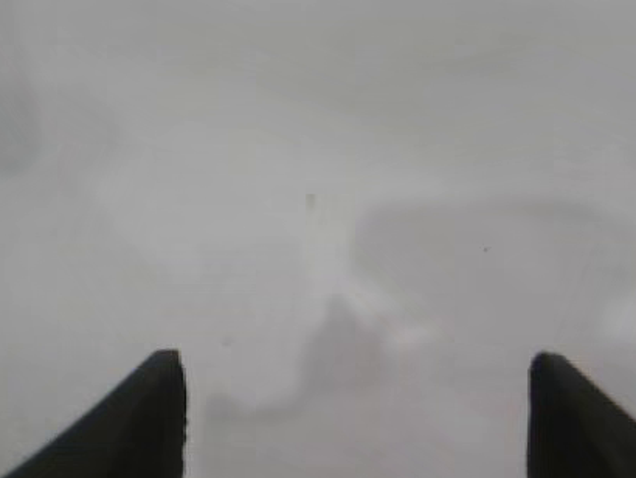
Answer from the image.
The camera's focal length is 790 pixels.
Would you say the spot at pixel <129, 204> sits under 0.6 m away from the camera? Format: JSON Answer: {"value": true}
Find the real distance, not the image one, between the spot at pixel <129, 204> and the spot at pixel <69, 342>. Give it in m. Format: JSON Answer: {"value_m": 0.06}
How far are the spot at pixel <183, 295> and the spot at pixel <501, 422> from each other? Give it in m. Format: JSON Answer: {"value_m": 0.12}
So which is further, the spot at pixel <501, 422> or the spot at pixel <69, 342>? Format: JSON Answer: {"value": "spot at pixel <69, 342>"}
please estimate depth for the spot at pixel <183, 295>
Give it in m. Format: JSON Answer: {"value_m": 0.30}
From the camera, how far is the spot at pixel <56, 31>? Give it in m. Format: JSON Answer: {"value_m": 0.32}
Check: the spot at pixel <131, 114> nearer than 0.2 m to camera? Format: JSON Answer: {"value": false}
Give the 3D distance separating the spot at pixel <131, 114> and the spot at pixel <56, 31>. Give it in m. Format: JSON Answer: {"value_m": 0.05}
